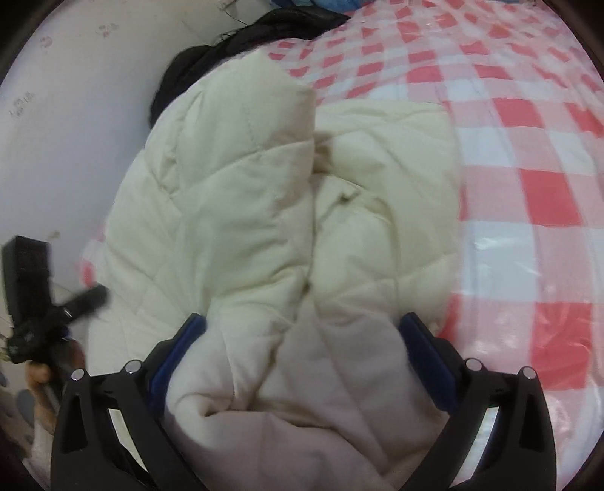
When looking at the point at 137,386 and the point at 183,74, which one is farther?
the point at 183,74

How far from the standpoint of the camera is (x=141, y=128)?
25.24 inches

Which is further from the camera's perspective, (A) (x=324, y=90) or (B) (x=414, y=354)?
(A) (x=324, y=90)

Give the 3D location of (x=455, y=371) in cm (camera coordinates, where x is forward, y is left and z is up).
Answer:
(6.3, -5.5, -4.3)

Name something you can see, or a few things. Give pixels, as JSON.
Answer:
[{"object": "black garment", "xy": [242, 42]}, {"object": "white wall", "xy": [76, 125]}]

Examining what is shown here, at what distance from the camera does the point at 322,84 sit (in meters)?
0.382

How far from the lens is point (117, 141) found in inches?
22.53

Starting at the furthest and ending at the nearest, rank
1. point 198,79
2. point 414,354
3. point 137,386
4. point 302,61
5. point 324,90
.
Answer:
point 198,79
point 302,61
point 324,90
point 414,354
point 137,386

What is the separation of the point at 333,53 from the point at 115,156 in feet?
2.571

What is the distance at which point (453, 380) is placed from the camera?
2.37 inches

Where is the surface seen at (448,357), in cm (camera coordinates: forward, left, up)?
(7.2, -5.7, -4.1)

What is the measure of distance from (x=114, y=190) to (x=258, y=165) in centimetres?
81.5

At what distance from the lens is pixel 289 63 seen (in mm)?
527

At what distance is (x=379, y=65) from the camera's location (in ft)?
1.005

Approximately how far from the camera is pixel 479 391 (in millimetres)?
48

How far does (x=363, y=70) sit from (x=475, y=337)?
1.486 feet

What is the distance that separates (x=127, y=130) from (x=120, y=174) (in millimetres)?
178

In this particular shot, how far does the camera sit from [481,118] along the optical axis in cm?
13.4
